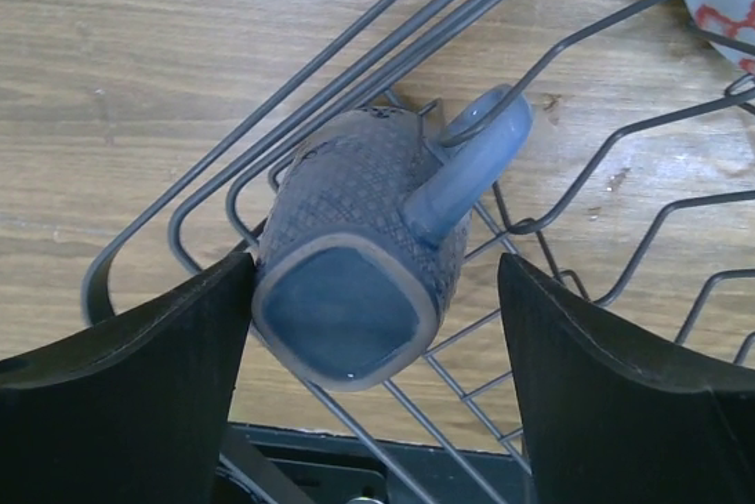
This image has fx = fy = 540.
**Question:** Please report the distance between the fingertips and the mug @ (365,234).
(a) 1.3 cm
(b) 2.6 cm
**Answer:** (b) 2.6 cm

